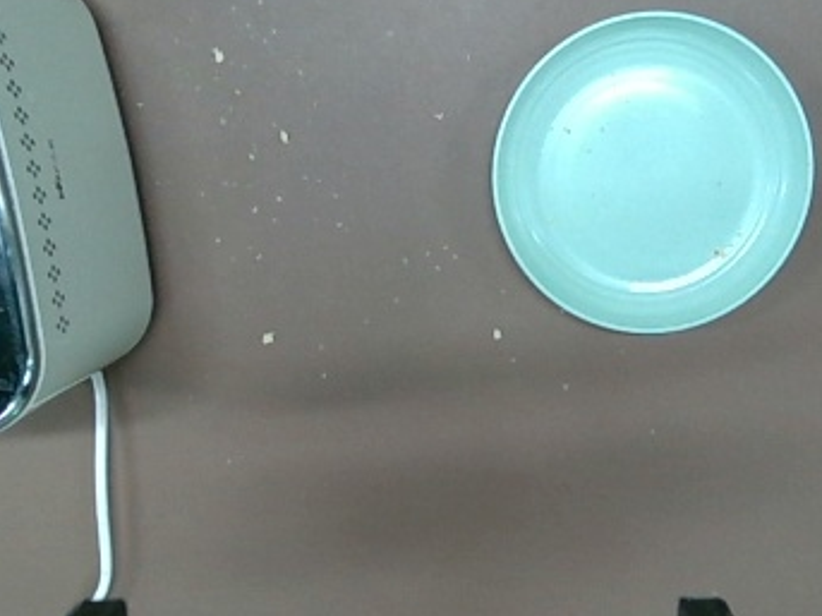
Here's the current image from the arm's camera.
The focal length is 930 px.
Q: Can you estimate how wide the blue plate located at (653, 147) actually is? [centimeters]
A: It measures about 19.8 centimeters.
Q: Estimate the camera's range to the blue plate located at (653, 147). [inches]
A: I'd say 23.2 inches.
